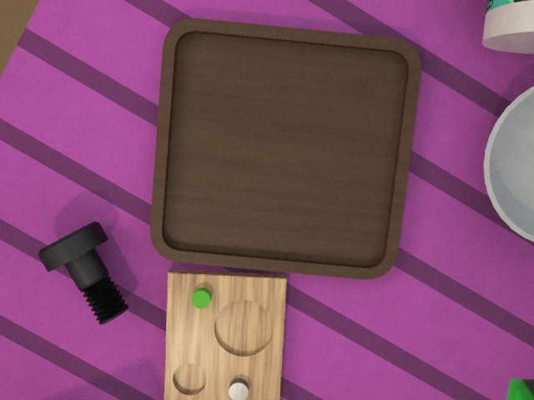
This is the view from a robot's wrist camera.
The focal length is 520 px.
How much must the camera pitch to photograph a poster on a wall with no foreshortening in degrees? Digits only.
83
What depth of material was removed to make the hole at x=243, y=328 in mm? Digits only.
4
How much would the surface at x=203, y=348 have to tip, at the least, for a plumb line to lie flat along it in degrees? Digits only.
90
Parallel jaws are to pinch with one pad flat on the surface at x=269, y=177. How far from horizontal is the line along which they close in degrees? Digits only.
90
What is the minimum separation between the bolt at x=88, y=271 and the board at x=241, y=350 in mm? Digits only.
23
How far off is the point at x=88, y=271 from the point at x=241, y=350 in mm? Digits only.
105
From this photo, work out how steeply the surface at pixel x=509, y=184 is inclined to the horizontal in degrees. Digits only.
18
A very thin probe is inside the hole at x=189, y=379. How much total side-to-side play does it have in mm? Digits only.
21
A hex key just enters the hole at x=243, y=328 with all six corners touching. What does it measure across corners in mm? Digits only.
36
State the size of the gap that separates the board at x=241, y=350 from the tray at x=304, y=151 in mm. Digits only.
4
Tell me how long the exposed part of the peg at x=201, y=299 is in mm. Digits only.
7
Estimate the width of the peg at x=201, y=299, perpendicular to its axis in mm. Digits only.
11
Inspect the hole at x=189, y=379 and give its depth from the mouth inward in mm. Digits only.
4
